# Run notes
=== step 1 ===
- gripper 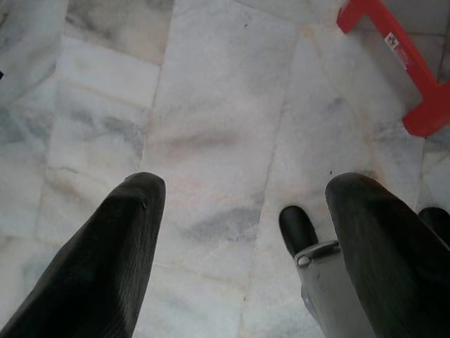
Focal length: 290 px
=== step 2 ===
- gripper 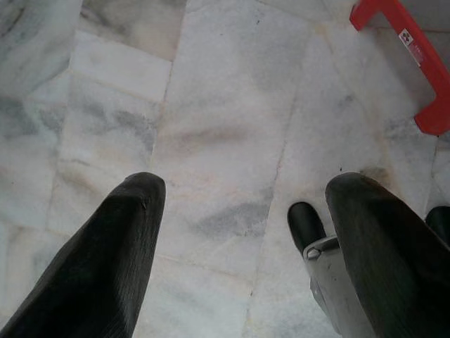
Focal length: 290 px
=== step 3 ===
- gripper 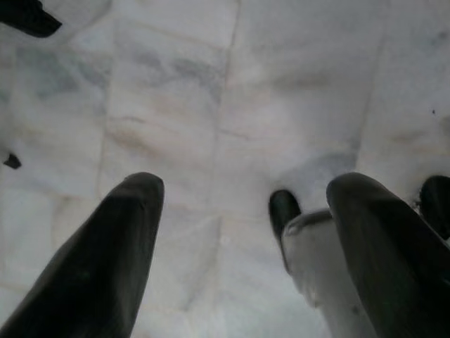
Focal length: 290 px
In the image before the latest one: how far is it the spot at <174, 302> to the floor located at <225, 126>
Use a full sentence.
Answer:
The distance separating the spot at <174, 302> and the floor located at <225, 126> is roughly 45.1 cm.
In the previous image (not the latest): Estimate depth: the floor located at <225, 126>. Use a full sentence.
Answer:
The camera sees the floor located at <225, 126> at a depth of 69.9 cm.
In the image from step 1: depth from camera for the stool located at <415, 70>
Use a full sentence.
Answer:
Looking through the camera, the stool located at <415, 70> is about 52.8 cm away.
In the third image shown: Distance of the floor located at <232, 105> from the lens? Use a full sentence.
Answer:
The camera sees the floor located at <232, 105> at a depth of 65.5 cm.
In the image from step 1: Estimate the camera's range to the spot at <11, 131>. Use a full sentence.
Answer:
The camera sees the spot at <11, 131> at a depth of 80.5 cm.
